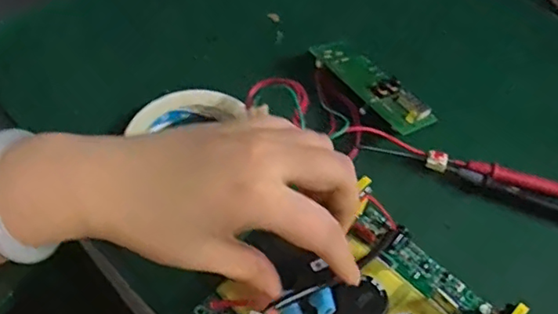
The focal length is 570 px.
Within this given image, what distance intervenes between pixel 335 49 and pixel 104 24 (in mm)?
218

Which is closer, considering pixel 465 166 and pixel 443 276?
pixel 443 276

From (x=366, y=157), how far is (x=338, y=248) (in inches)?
6.25

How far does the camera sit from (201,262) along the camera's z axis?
28.0cm

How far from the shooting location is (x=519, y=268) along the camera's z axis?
15.11 inches

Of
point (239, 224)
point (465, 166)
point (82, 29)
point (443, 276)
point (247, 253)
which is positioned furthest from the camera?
point (82, 29)

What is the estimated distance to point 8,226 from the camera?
0.835 feet

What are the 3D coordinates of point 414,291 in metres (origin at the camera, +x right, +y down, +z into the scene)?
(0.088, 0.087, 0.373)

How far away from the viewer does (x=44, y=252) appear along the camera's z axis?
10.78 inches

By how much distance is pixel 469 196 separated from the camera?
41.1cm

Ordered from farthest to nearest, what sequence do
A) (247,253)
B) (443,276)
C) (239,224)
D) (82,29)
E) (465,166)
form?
(82,29)
(465,166)
(443,276)
(247,253)
(239,224)

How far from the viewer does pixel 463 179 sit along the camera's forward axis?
41.5cm

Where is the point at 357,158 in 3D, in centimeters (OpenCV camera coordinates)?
(5.9, 0.1, 42.7)

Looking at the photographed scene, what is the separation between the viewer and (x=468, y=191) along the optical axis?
0.412 metres

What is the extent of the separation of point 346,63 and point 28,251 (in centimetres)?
27.9

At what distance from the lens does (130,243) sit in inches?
10.57

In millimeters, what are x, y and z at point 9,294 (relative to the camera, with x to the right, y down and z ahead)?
(-230, 117, 490)

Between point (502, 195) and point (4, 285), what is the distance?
1.353 ft

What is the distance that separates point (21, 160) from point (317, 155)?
0.137 meters

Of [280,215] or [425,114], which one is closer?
[280,215]

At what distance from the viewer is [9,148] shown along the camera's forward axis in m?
0.260

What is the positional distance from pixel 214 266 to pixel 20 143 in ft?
0.353

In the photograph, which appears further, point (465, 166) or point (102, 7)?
point (102, 7)
